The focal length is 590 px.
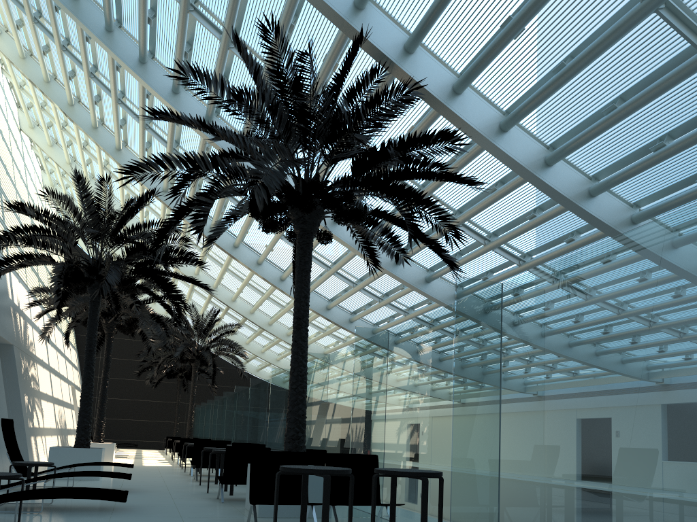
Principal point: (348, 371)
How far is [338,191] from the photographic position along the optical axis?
8693mm

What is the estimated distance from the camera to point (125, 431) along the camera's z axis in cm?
3602

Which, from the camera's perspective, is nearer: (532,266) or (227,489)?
(227,489)

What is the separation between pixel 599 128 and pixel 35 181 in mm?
25898

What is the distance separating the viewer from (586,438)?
15.0ft

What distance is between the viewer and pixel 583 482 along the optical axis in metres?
4.55

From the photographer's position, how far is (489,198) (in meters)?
11.3

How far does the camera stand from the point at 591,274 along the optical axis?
4.65 meters

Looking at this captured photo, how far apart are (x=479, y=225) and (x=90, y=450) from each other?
9.51m

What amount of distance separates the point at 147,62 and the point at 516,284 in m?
12.1

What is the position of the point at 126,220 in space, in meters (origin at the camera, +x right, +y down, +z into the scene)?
(-4.95, -3.36, 13.22)

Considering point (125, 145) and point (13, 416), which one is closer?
point (13, 416)

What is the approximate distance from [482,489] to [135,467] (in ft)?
46.5

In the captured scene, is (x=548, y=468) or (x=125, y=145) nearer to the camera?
(x=548, y=468)

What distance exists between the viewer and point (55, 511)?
7.39 meters

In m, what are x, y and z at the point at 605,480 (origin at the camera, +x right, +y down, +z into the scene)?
(1.88, 0.80, 4.34)

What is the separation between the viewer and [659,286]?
4015 mm

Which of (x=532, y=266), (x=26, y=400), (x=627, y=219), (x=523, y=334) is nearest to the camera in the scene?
(x=523, y=334)

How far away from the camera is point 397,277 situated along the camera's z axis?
1548cm

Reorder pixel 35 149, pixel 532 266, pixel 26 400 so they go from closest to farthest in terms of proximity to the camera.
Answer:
pixel 532 266 → pixel 26 400 → pixel 35 149

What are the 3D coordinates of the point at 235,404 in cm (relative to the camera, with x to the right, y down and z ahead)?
(-362, 105, 1896)

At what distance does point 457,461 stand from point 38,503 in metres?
5.78

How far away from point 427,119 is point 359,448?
229 inches
